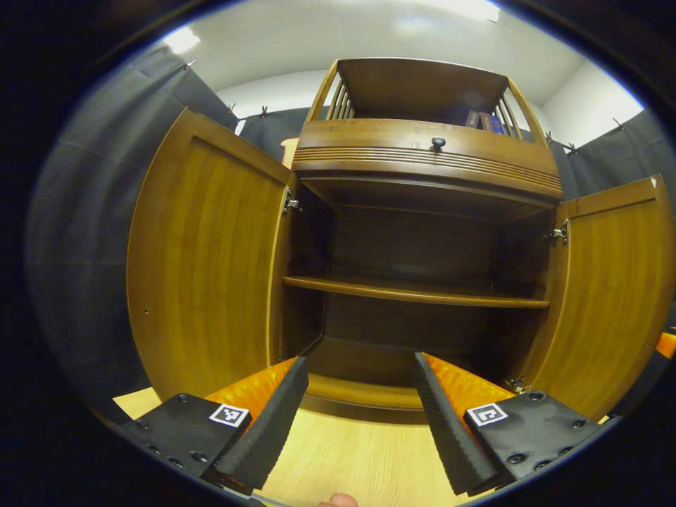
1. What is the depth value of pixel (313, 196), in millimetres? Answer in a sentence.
In camera coordinates, pixel (313, 196) has a depth of 510 millimetres.
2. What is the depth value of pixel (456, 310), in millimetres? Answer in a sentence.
In camera coordinates, pixel (456, 310) has a depth of 671 millimetres.
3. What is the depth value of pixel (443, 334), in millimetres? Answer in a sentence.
In camera coordinates, pixel (443, 334) has a depth of 680 millimetres.
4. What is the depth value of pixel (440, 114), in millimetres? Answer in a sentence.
In camera coordinates, pixel (440, 114) has a depth of 680 millimetres.
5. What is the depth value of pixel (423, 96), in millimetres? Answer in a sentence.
In camera coordinates, pixel (423, 96) has a depth of 597 millimetres.
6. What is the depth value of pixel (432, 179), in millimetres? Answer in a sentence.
In camera coordinates, pixel (432, 179) has a depth of 359 millimetres.
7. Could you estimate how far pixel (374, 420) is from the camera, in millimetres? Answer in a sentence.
Pixel (374, 420) is at a depth of 403 millimetres.
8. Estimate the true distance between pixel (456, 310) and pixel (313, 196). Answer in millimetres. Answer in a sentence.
The distance separating pixel (456, 310) and pixel (313, 196) is roughly 616 millimetres.
